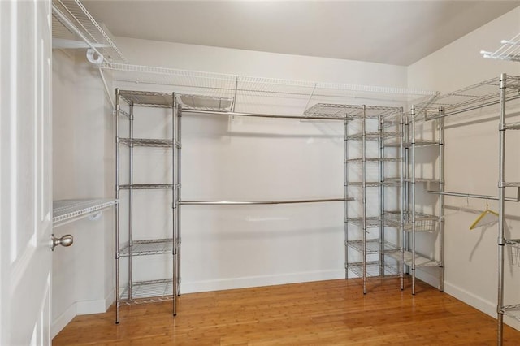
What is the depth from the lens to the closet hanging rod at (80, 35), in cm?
134.2
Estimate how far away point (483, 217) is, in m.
2.021
